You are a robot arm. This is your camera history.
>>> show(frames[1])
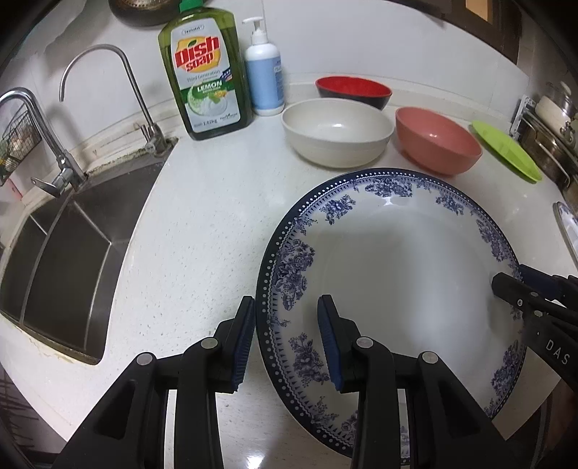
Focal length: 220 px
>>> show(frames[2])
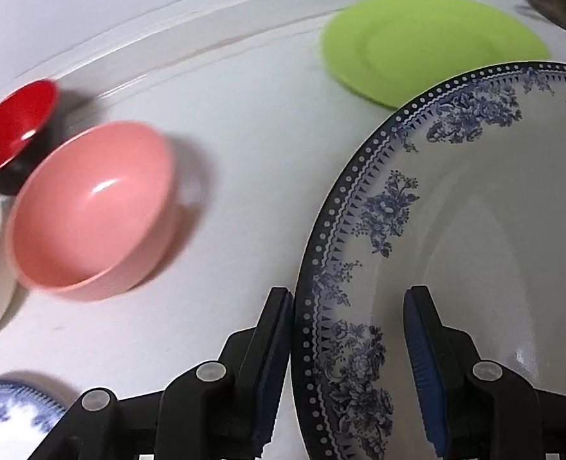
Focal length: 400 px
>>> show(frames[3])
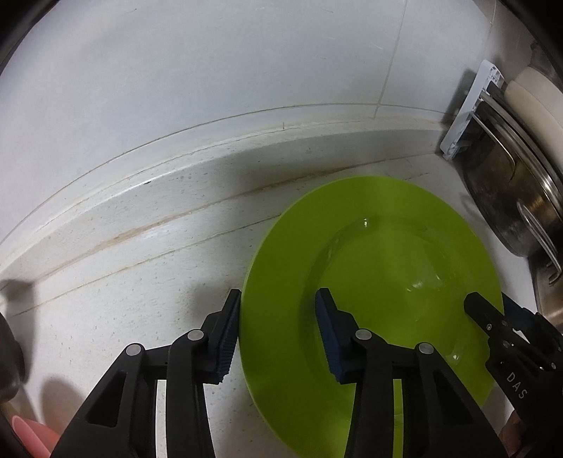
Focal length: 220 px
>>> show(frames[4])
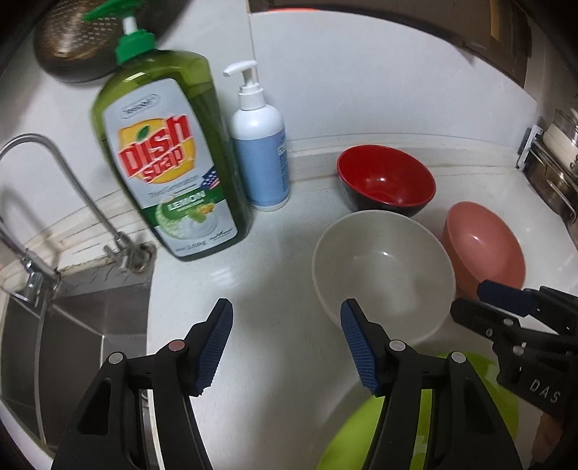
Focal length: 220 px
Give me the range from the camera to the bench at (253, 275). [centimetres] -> 20.9 cm
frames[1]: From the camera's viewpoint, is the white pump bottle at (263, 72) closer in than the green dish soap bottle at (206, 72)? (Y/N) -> N
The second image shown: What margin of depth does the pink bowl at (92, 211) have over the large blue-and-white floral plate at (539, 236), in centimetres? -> 12.5 cm
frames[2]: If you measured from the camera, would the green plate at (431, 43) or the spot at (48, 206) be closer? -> The spot at (48, 206)
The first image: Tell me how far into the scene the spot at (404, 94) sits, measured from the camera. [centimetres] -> 30.1 cm
